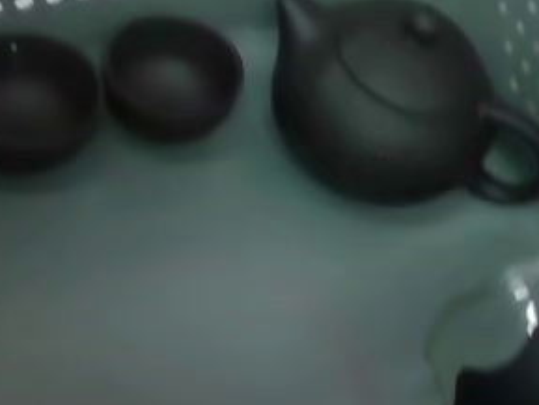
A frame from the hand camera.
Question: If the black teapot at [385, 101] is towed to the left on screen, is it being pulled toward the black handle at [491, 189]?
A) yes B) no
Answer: B)

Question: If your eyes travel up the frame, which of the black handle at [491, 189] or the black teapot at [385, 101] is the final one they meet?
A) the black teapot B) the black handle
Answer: A)

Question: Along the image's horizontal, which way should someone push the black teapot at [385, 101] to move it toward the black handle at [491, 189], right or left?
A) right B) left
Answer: A)

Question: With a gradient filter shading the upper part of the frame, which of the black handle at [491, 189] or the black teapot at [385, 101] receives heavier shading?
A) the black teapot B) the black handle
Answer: A)

